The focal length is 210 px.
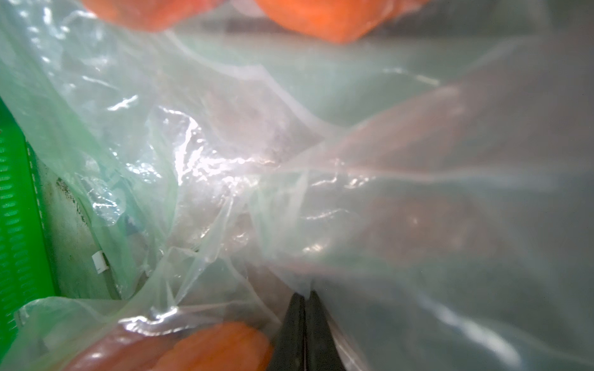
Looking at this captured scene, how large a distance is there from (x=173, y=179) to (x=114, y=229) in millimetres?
83

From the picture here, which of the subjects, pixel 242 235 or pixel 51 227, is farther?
pixel 51 227

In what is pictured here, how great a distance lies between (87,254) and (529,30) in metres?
0.275

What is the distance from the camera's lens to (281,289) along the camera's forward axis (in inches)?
3.95

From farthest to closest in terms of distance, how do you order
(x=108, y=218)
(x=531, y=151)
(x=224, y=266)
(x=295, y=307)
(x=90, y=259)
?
(x=90, y=259) → (x=108, y=218) → (x=224, y=266) → (x=295, y=307) → (x=531, y=151)

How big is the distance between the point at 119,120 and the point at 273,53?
3.61 inches

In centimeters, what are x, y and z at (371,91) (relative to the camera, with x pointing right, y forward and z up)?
(2.2, 6.1, 2.5)

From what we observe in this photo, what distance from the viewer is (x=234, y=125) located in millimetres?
83

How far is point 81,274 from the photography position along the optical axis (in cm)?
19.0

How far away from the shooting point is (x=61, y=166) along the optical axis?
161mm

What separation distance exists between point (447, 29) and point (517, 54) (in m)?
0.018

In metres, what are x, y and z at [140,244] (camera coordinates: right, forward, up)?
(-0.102, 0.140, -0.036)

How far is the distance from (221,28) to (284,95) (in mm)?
29

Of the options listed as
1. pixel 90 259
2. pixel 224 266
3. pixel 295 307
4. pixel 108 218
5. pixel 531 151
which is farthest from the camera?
pixel 90 259

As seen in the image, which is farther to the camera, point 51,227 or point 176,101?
point 51,227

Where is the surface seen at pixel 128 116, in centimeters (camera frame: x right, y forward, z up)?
(-8.2, 10.4, 3.1)

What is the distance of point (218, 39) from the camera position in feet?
0.235

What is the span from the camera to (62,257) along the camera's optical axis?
0.661 feet

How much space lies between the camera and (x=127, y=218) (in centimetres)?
13.9

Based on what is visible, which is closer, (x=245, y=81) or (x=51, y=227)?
(x=245, y=81)

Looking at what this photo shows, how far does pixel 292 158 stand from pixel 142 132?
0.263ft

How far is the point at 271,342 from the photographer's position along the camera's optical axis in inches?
3.95

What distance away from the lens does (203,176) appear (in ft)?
0.322
